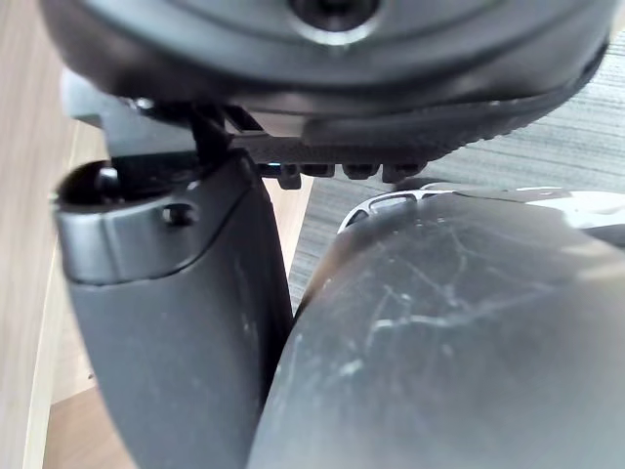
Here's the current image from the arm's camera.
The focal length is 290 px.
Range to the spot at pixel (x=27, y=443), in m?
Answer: Close to 0.277 meters.
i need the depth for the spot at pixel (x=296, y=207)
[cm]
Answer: The depth is 67.1 centimeters.
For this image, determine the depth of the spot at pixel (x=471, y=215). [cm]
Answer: Maybe 8.5 centimeters.
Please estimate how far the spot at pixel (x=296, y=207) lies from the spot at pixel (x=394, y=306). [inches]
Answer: About 24.3 inches.
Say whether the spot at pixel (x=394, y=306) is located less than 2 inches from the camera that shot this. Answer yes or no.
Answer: No.
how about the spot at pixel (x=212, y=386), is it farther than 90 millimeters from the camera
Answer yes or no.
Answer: No.
